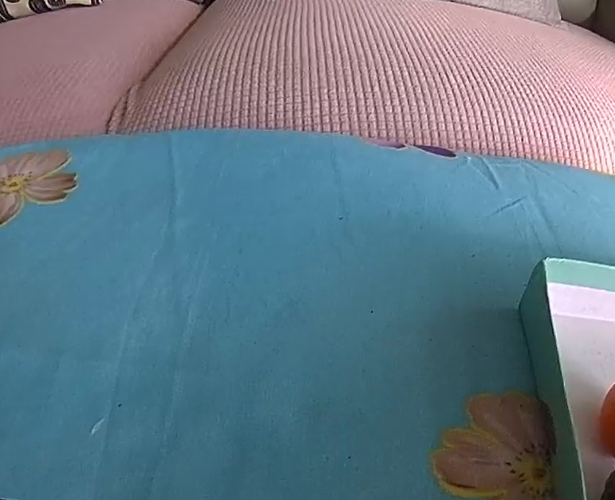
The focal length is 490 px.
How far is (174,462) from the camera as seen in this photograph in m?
0.15

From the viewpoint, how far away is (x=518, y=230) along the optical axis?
250mm

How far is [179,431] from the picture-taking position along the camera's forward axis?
0.520ft

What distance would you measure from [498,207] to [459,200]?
0.076 ft

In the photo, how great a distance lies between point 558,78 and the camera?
423 millimetres

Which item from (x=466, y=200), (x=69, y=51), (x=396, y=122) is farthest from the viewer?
(x=69, y=51)

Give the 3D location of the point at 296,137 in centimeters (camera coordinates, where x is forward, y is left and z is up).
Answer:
(29.9, 0.5, 7.0)

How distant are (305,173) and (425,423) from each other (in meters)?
0.15

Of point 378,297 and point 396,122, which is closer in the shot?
point 378,297

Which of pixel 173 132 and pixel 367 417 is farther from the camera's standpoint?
pixel 173 132

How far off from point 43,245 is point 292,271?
128 millimetres

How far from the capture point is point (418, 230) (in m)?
0.24

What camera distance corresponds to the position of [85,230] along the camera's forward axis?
235 millimetres

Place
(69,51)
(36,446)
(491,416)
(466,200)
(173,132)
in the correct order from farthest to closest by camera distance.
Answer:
(69,51) → (173,132) → (466,200) → (491,416) → (36,446)

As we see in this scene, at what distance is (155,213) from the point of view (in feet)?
0.80

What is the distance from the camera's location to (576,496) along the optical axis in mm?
124

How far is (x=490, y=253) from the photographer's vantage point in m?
0.23

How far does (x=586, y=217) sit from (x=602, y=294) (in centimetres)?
8.7

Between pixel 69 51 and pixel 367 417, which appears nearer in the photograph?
pixel 367 417

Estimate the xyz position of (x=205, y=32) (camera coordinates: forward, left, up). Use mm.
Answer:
(513, 104, 254)

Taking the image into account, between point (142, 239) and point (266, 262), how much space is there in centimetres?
6.3

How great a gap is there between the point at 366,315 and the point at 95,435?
11.8cm

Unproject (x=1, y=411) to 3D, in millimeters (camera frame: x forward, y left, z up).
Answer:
(157, 119, -59)
